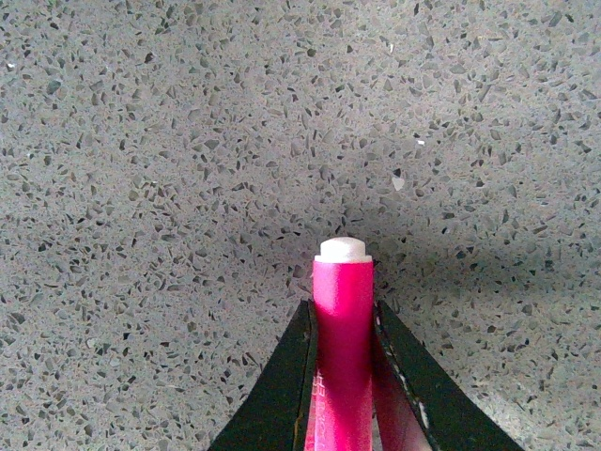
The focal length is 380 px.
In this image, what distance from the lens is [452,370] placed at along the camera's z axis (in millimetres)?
103

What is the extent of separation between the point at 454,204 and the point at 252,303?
63 mm

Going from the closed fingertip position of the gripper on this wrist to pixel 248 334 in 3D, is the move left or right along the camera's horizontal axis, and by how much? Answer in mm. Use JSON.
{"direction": "left", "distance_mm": 23}

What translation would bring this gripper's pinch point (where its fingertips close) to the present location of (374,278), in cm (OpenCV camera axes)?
(1.3, -0.9, 0.5)

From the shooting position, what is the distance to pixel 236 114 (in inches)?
4.30

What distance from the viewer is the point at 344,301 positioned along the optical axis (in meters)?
0.089

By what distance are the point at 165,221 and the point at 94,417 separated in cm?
6.2

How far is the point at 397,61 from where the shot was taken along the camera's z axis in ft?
0.348

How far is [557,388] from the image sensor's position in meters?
0.101

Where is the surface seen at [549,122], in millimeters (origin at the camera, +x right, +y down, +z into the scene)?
(69, -30, 103)

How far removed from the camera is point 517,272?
0.336 feet

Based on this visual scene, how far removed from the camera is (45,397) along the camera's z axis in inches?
4.39

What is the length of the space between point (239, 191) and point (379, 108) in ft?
0.152

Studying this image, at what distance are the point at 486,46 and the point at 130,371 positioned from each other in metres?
0.139

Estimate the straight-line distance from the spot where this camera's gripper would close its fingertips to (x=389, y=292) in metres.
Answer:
0.018

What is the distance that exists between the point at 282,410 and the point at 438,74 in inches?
3.75

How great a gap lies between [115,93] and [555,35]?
12.8 centimetres

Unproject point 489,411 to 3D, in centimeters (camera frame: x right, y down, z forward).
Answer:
(5.2, 5.0, 10.2)

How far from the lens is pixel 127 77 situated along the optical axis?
11.2 cm

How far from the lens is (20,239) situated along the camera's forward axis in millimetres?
113

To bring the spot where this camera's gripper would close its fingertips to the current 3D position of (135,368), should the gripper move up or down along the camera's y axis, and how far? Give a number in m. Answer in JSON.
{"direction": "down", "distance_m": 0.019}

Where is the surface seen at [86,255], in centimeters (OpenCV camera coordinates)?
(-6.4, 0.8, 11.2)
